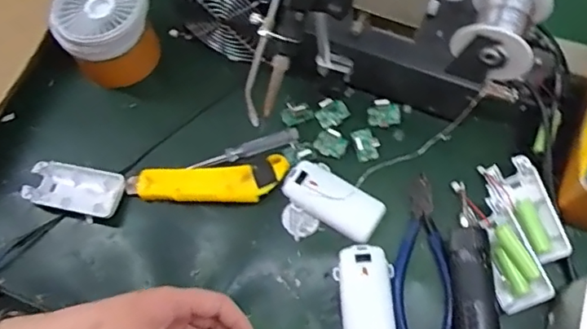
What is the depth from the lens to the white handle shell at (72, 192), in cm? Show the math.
Opposite edges: (23, 185), (118, 205)
Actual span across the view ≈ 9.5 cm
Apparent span = √((118 - 23)² + (205 - 185)²) = 97 px
Focal length ≈ 560 px
Depth = focal length · actual span / apparent span = 560 · 9.5 / 97 = 54.8 cm
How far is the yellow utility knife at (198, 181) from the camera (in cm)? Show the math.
Opposite edges: (125, 189), (289, 169)
Actual span across the view ≈ 15.8 cm
Apparent span = √((289 - 125)² + (189 - 169)²) = 165 px
Depth = focal length · actual span / apparent span = 560 · 15.8 / 165 = 53.6 cm
